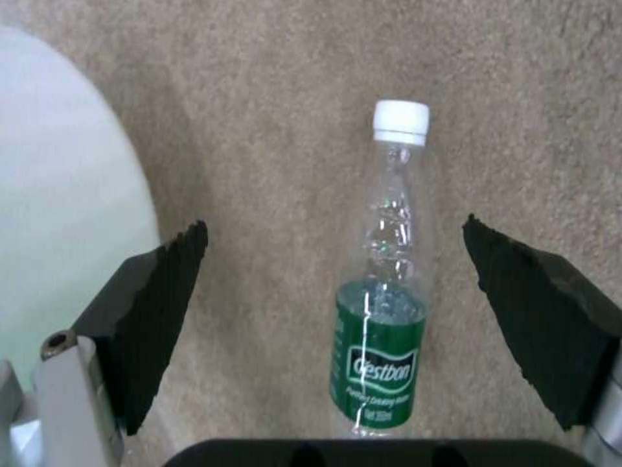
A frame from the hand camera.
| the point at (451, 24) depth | 0.193 m |
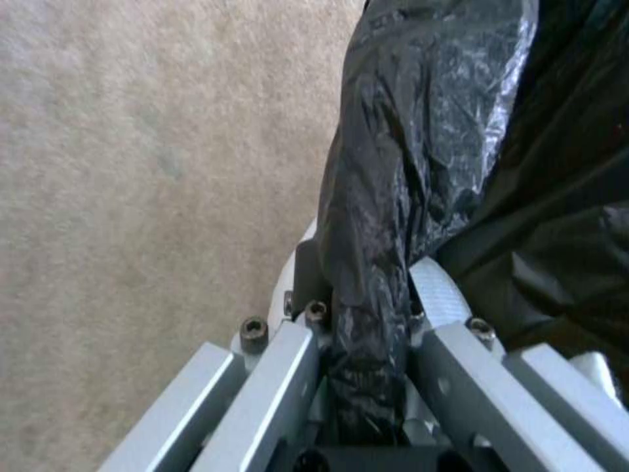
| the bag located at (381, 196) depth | 0.094 m |
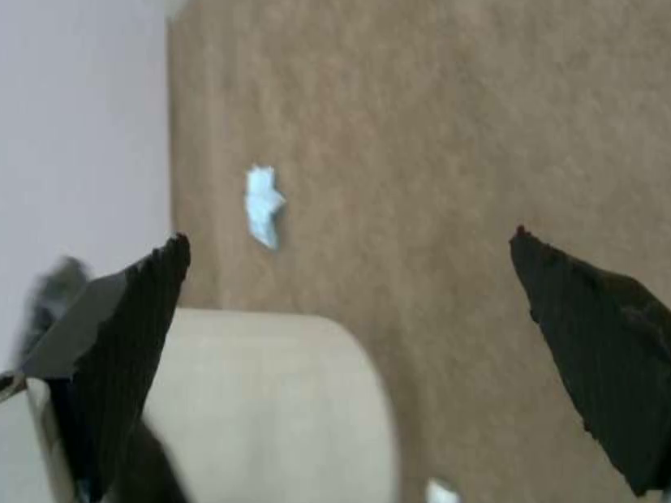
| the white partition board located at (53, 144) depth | 0.758 m |
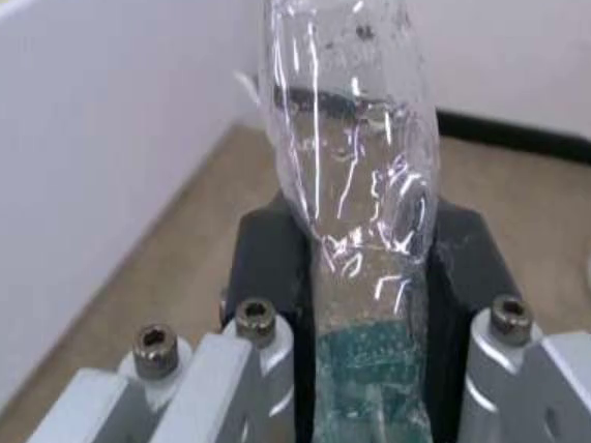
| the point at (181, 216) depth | 1.081 m |
